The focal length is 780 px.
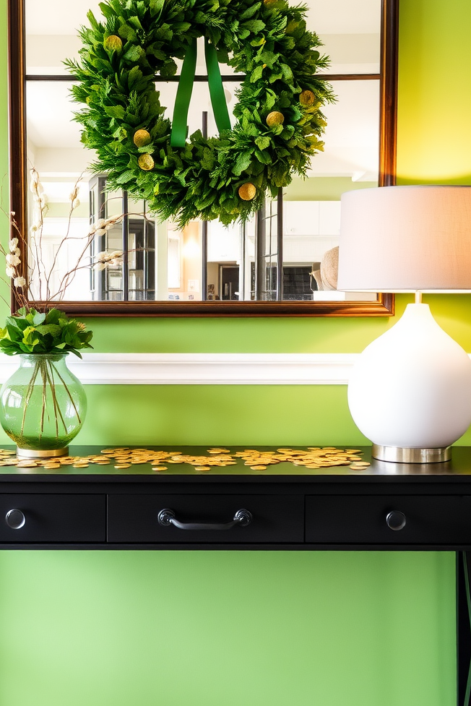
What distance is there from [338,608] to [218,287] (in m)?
0.89

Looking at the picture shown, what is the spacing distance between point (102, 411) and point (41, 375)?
0.27 m

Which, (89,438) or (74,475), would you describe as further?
(89,438)

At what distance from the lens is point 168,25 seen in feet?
6.01

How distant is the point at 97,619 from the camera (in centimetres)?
200

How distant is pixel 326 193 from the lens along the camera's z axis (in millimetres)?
1983

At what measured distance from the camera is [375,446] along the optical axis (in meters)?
1.84

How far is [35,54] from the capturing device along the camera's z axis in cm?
193

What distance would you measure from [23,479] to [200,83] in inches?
41.3

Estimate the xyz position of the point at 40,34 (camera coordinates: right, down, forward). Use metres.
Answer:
(-0.49, -0.79, 1.92)

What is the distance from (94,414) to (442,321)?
93 centimetres

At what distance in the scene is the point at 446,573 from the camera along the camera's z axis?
2054 mm

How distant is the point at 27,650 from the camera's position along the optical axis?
1998mm

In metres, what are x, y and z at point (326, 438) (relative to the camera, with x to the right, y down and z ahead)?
(0.23, 0.22, 2.03)

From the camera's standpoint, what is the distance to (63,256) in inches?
77.6

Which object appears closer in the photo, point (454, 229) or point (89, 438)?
point (454, 229)

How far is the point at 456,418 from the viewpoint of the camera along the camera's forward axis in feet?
5.69

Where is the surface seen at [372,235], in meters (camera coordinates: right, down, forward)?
(0.30, -0.25, 1.71)

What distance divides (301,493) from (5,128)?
117 cm

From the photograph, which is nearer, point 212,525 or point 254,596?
point 212,525

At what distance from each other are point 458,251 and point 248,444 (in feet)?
2.35
